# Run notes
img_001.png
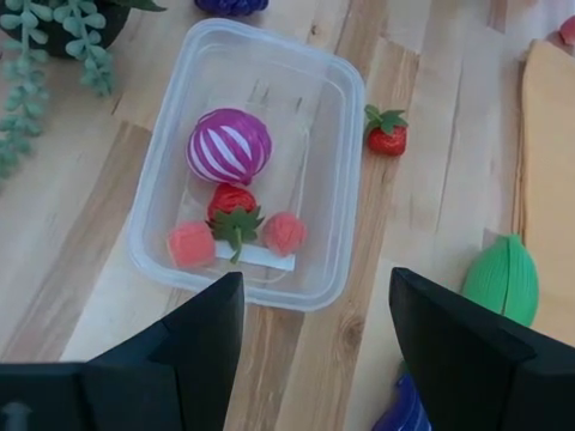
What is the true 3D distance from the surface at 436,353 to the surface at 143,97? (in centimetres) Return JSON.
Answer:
{"result_cm": 26.2}
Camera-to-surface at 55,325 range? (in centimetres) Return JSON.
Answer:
{"result_cm": 21.7}
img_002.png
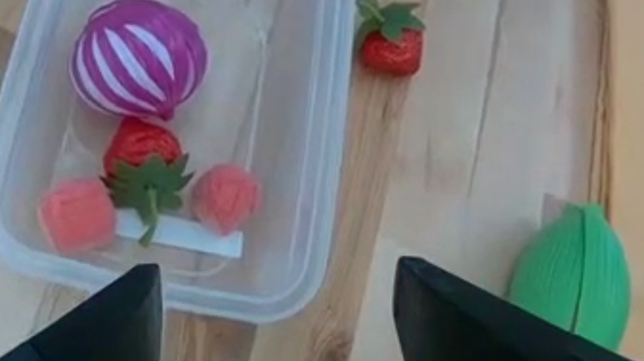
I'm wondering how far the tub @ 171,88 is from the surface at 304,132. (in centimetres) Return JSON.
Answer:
{"result_cm": 5.7}
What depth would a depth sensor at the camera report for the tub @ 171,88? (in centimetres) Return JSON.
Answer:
{"result_cm": 22.7}
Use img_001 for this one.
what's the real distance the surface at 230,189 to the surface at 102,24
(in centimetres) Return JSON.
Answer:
{"result_cm": 11.9}
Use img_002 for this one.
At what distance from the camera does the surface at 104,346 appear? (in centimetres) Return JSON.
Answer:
{"result_cm": 7.0}
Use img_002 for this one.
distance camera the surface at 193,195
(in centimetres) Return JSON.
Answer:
{"result_cm": 25.3}
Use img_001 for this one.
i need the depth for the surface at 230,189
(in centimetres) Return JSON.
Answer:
{"result_cm": 24.3}
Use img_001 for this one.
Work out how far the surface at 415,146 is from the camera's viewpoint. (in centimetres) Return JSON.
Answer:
{"result_cm": 33.2}
